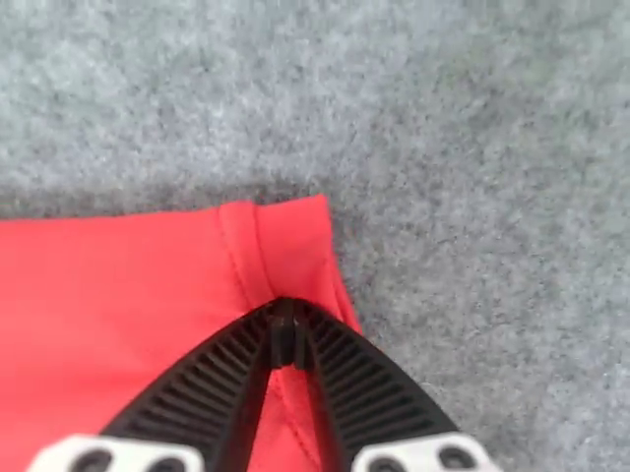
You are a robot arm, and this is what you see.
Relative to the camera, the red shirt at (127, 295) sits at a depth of 116mm.
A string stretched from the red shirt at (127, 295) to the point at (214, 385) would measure 40mm.
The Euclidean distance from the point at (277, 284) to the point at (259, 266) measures 7mm.
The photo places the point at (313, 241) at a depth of 117mm.
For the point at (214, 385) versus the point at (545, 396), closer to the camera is the point at (214, 385).
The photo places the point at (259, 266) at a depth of 117mm.
